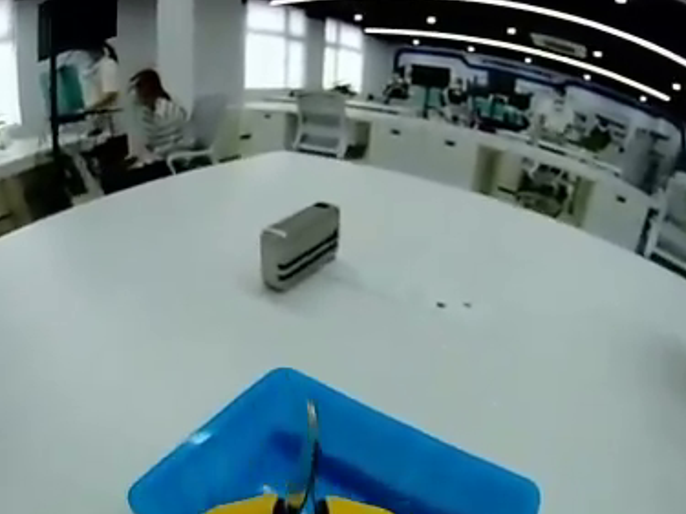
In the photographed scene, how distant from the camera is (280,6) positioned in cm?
507.2

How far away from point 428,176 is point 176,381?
246.0 cm

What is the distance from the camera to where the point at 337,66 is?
245.04 inches

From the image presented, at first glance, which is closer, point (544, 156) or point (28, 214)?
point (28, 214)

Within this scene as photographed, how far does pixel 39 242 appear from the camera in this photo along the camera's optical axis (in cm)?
47.1

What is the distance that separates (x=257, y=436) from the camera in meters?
0.208

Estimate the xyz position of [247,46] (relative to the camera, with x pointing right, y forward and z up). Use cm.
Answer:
(-126.2, 490.1, 309.6)

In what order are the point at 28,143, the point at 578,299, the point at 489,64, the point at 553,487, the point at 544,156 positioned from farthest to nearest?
the point at 489,64
the point at 544,156
the point at 28,143
the point at 578,299
the point at 553,487

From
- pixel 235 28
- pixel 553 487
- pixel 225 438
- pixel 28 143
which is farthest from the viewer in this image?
pixel 235 28

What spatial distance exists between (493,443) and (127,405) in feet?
0.879

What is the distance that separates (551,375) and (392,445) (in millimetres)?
211

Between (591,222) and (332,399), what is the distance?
2472mm

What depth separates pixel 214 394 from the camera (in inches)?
10.15

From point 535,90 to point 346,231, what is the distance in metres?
5.461

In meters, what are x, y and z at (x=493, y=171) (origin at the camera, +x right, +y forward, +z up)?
(1.174, 2.824, 0.691)

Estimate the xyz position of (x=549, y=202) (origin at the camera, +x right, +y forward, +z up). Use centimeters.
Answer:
(232.0, 388.5, 67.4)

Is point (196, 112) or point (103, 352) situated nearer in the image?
point (103, 352)

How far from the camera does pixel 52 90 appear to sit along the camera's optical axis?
3.958 feet

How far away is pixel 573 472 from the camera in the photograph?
0.215 m

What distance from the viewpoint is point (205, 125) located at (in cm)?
219.4

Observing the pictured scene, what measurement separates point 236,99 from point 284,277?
4901 millimetres

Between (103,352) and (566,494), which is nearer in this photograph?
(566,494)

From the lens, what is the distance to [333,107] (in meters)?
2.719
